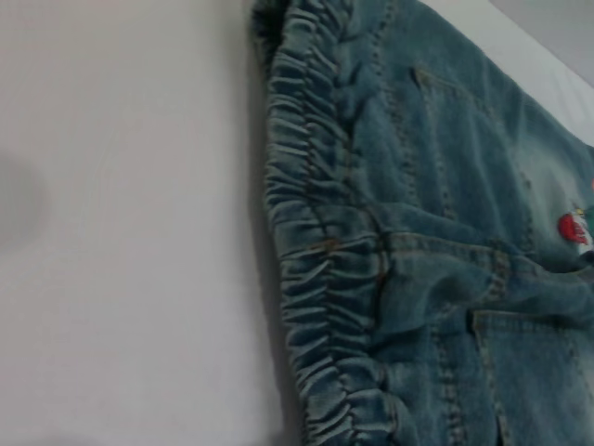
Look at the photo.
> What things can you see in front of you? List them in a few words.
Denim garment, pale flat surface
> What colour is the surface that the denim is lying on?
The surface is a pale, greyish white.
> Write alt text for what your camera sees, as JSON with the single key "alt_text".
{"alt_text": "Close-up of a blue denim garment with a gathered elastic waistband and back pockets, lying on a pale surface."}
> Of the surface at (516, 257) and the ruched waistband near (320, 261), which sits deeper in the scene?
The surface at (516, 257).
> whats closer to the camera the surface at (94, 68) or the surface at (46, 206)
The surface at (46, 206).
